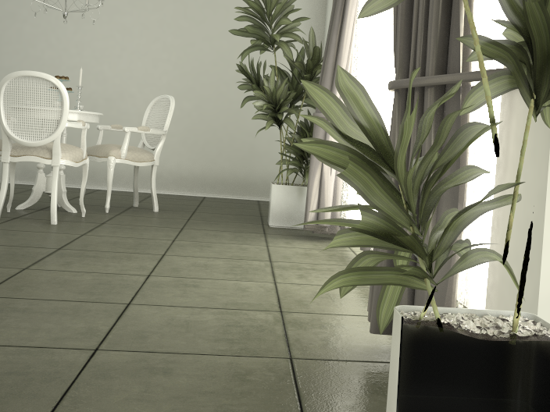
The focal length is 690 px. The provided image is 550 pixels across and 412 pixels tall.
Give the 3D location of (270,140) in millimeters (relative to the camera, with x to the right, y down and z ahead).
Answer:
(-51, -776, 8197)

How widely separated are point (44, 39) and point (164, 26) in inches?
53.7

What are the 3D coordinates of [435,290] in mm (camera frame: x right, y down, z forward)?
(345, 182, 1487)

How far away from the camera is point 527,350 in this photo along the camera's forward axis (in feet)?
5.17

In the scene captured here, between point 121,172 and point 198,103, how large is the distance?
1.20 meters

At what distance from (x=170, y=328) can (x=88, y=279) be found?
0.88 m

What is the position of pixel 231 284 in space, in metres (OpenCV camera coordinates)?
(-0.21, 0.37, 3.39)

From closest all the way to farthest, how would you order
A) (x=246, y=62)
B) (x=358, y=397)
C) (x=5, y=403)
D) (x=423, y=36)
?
(x=5, y=403), (x=358, y=397), (x=423, y=36), (x=246, y=62)

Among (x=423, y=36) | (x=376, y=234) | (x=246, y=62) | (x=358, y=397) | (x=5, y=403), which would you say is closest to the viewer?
(x=376, y=234)

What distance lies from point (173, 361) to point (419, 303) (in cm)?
80

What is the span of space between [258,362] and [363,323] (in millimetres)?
697

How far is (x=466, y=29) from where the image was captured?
7.31 ft

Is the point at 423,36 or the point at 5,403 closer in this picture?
the point at 5,403

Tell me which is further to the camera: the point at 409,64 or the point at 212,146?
the point at 212,146

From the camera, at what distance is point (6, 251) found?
3.86 metres

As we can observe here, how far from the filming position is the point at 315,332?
263 centimetres

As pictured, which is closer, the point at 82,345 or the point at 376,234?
the point at 376,234

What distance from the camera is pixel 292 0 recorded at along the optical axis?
18.4 feet

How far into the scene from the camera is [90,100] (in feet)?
26.5

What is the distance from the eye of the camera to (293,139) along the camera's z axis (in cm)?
576

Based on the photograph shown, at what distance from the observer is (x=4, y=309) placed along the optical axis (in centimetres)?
269

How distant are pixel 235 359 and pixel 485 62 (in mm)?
1280

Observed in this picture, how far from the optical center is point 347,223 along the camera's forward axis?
155cm
